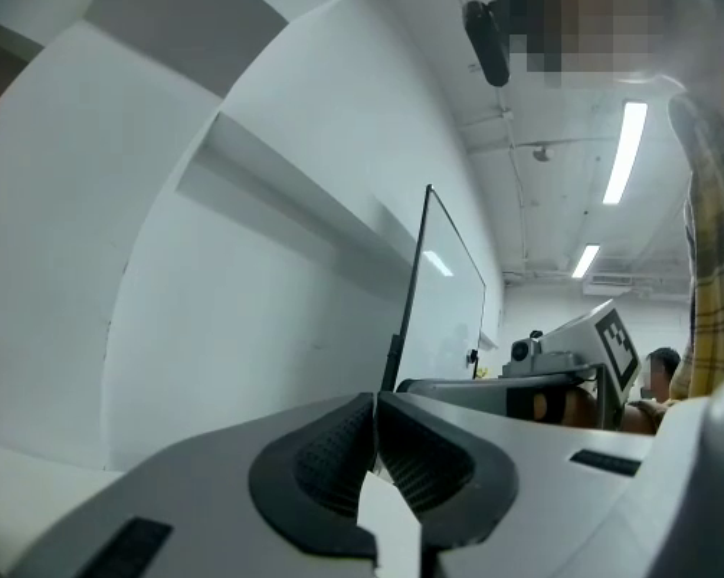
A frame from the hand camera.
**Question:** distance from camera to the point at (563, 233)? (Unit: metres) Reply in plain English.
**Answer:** Measured from the camera, the point at (563, 233) is 2.14 m away.

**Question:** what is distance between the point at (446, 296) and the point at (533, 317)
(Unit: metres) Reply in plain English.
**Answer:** The point at (446, 296) and the point at (533, 317) are 3.80 m apart.

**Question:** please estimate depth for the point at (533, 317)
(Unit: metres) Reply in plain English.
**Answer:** From the lens, the point at (533, 317) is about 3.35 m away.

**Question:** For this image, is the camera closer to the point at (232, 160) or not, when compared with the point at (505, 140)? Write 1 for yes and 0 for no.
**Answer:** 1

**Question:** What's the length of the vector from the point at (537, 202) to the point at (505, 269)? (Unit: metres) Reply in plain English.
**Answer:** The straight-line distance between the point at (537, 202) and the point at (505, 269) is 1.73 m.

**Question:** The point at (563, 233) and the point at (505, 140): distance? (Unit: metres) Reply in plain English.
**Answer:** From the point at (563, 233) to the point at (505, 140) it is 1.72 m.

